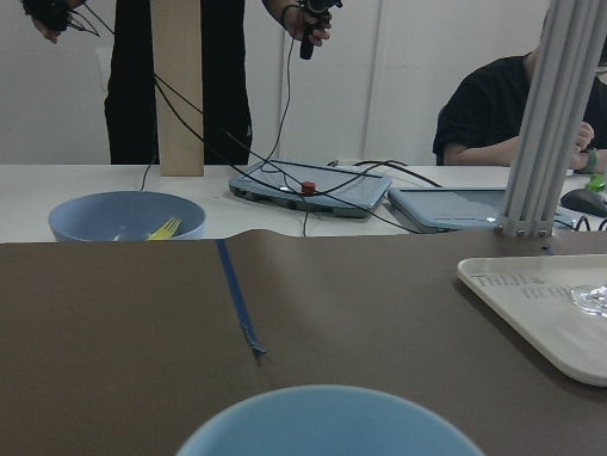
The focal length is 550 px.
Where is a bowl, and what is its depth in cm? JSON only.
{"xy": [112, 215], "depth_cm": 77.6}
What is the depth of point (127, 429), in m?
0.364
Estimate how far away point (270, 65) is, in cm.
240.1
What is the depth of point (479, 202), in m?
1.074
